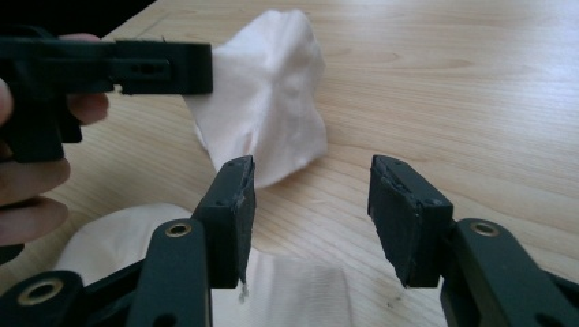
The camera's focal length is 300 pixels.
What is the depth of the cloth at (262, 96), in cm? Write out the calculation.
True size ≈ 8.1 cm
Edge pixels: (231, 39), (301, 166)
Apparent size = √((301 − 231)² + (166 − 39)²) = 145 px
Depth = focal length × true size ÷ apparent size = 300 × 8.1 ÷ 145 = 16.8 cm
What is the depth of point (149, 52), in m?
0.129
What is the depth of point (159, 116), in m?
0.263
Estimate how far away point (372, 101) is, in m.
0.207
